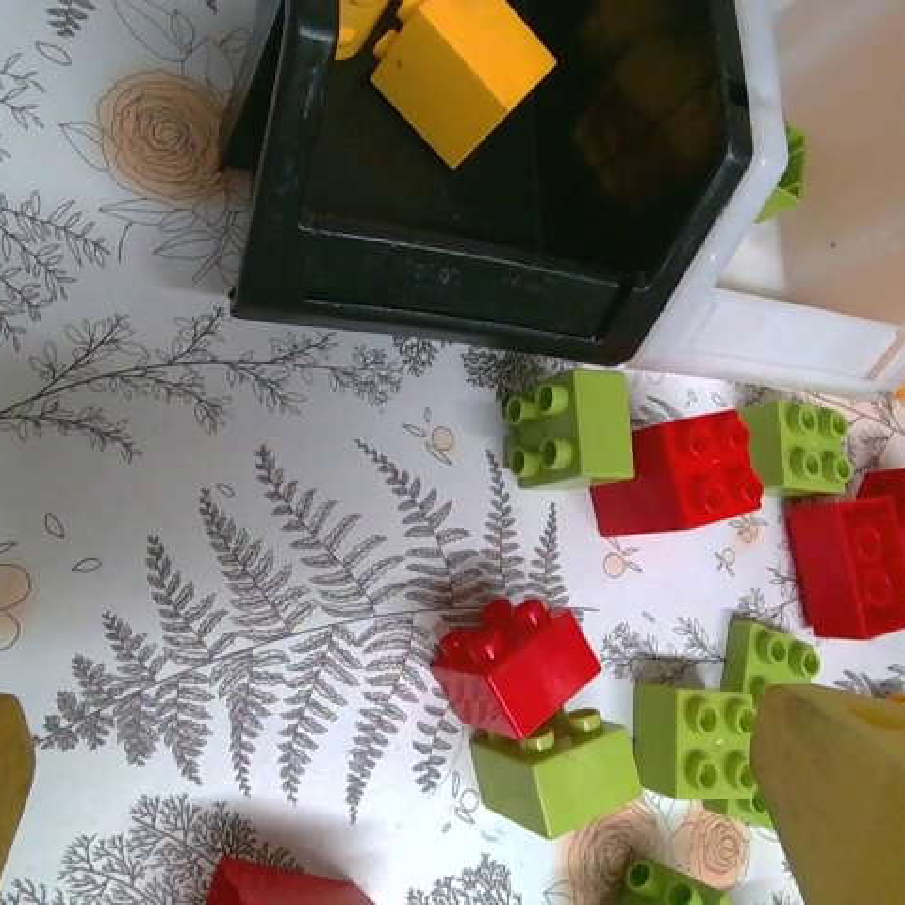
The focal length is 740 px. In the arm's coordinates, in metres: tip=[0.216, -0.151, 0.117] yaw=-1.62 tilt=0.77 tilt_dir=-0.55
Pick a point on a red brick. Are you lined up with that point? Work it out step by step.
Red brick: at (515, 664)
Spot straight below the gripper: (218, 667)
Offset right in the picture ~ 0.068 m
Offset up in the picture ~ -0.001 m
Picture right, in the arm's axes = (cos(yaw), sin(yaw)) = (cos(-1.62), sin(-1.62)) = (-0.049, -0.999)
Picture up, in the arm's axes = (-sin(yaw), cos(yaw)) = (0.999, -0.049)
Move = offset right * picture right + offset up * picture up = 0.068 * (-0.049, -0.999) + (-0.001) * (0.999, -0.049) = (-0.004, -0.068) m
Goal = tip + move = (0.216, -0.151) + (-0.004, -0.068) = (0.212, -0.219) m
Distance to move = sqrt((-0.004)**2 + (-0.068)**2) = 0.068 m
Lined up (within 0.02 m)? 0.068 >= 0.02, so no
